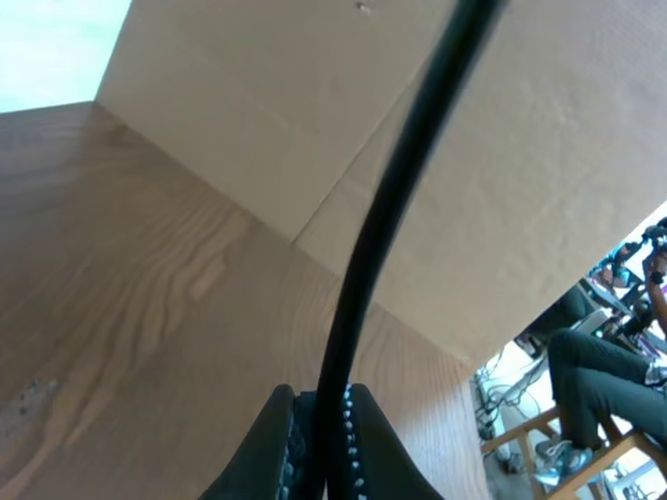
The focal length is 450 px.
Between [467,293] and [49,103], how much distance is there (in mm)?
712

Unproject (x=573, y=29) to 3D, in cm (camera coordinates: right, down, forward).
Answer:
(31.5, -29.0, 59.6)

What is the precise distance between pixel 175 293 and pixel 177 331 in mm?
58

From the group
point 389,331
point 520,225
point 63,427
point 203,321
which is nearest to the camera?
point 63,427

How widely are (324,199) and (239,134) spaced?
170 millimetres

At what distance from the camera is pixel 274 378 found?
513mm

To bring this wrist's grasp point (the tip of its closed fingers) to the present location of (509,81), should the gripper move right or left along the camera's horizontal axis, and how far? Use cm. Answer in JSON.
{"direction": "right", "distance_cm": 24.8}

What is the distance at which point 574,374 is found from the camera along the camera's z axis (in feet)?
5.688

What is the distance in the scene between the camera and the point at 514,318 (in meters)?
0.778

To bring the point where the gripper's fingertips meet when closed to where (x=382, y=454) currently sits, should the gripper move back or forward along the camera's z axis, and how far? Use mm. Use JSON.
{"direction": "back", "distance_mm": 30}

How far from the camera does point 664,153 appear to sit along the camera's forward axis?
641 mm

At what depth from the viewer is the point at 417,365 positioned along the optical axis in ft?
2.401

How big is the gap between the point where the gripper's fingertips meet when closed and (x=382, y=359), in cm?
60.8

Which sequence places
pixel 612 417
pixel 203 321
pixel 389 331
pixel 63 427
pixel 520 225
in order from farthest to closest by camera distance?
pixel 612 417 → pixel 389 331 → pixel 520 225 → pixel 203 321 → pixel 63 427

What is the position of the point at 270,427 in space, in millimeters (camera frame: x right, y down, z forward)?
(-10, 29, 73)

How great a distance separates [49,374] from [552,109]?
676 millimetres

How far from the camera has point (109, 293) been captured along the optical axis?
456mm

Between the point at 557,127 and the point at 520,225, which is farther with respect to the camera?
the point at 520,225

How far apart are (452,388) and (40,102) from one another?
761 millimetres

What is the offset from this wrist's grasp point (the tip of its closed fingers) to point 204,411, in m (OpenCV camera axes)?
(-0.118, 0.119, 0.327)

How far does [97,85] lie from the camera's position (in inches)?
28.23

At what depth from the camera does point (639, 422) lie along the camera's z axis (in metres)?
1.645

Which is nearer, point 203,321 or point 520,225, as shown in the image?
point 203,321

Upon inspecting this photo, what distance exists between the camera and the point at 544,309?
0.763 meters

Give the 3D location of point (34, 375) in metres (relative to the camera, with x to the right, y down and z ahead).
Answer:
(-0.238, 0.100, 0.349)

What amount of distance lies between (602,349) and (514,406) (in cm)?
95.4

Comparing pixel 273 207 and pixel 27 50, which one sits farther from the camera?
pixel 273 207
